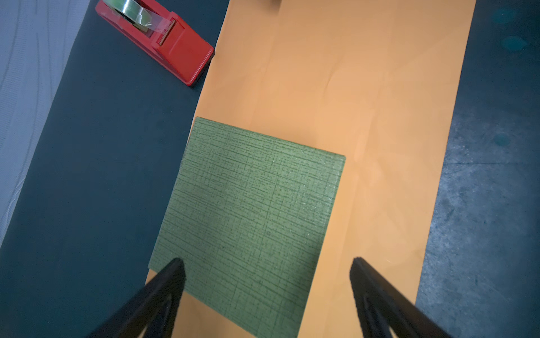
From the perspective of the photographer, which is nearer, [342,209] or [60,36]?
[342,209]

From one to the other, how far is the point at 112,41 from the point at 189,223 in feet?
1.21

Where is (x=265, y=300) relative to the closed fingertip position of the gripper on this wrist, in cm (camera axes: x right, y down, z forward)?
(-0.2, 3.6, 3.4)

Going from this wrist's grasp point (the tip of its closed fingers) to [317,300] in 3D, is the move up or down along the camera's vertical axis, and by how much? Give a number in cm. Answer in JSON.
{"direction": "down", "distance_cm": 7.3}

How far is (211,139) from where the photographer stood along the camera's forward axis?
0.521 feet

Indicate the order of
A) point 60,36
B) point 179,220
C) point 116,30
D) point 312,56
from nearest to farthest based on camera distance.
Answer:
point 179,220 → point 312,56 → point 116,30 → point 60,36

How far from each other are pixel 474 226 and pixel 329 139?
14.0 cm

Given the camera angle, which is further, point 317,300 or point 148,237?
point 148,237

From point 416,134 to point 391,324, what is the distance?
17.1 centimetres

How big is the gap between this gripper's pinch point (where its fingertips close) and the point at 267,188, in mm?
56

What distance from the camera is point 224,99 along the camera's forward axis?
24.5 cm

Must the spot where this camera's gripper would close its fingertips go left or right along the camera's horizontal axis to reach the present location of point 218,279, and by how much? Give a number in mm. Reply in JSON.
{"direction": "left", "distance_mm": 37}

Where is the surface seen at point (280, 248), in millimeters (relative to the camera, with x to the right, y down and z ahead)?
(9, 54, 131)

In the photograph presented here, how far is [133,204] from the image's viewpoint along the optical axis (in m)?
0.27

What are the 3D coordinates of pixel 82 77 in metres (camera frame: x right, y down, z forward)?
(-0.335, -0.149, 0.340)

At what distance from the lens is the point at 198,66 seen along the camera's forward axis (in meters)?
0.25

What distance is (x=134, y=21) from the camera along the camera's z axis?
23.9cm

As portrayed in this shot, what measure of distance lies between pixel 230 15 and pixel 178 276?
0.30 metres

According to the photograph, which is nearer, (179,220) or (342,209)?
(179,220)

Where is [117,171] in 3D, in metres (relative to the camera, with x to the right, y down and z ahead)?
(-0.225, 0.009, 0.282)

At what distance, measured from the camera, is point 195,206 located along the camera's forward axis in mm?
154

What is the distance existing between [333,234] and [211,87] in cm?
22.5

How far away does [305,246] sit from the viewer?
0.13 meters

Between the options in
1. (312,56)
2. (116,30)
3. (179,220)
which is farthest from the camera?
(116,30)

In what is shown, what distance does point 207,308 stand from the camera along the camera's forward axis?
0.704 feet

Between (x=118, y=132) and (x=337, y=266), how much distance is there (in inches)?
13.69

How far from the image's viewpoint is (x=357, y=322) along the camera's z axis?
0.570 feet
